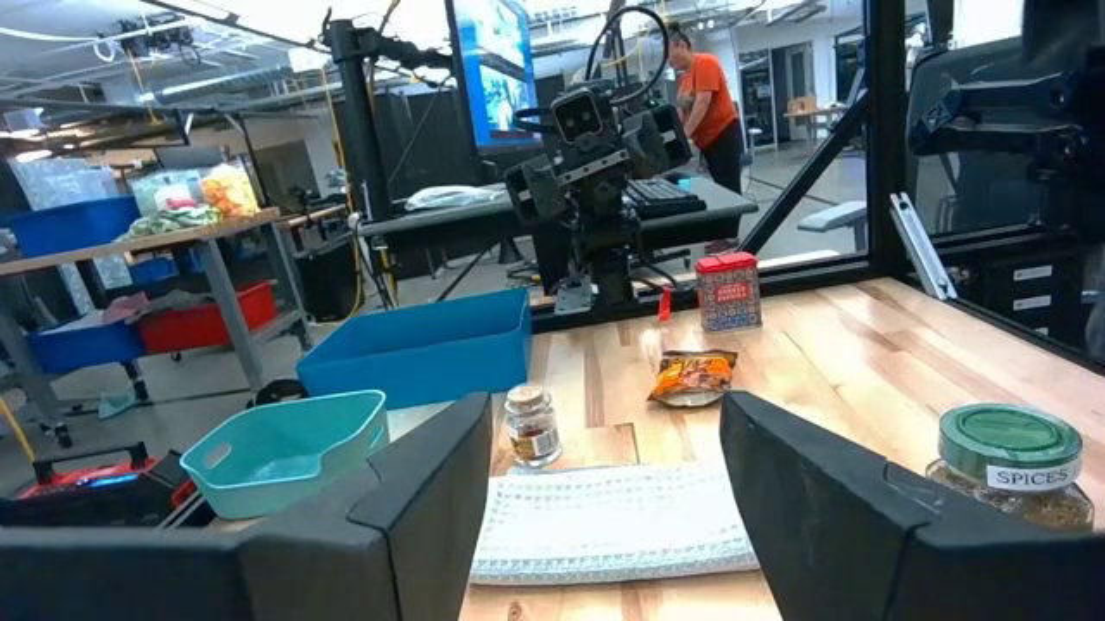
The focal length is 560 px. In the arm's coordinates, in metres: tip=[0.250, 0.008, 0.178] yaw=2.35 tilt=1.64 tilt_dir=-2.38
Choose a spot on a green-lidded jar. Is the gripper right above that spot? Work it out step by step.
Green-lidded jar: pixel (1010, 449)
Going straight down, the gripper lands: below the image
Gap right in the image ≈ 0.151 m
Gap up in the image ≈ 0.091 m
Image right, in the arm's axes = (cos(yaw), sin(yaw)) = (cos(2.35), sin(2.35)) = (-0.703, 0.711)
Image up, in the arm's axes = (-sin(yaw), cos(yaw)) = (-0.711, -0.703)
Move = gap right · image right + gap up · image up = 0.151 · (-0.703, 0.711) + 0.091 · (-0.711, -0.703) = (-0.171, 0.043) m
New position = tip + move = (0.250, 0.008) + (-0.171, 0.043) = (0.079, 0.051) m
Length of the move = √((-0.171)² + 0.043²) = 0.176 m
Lined up (within 0.02 m)? 0.176 ≥ 0.02, so no
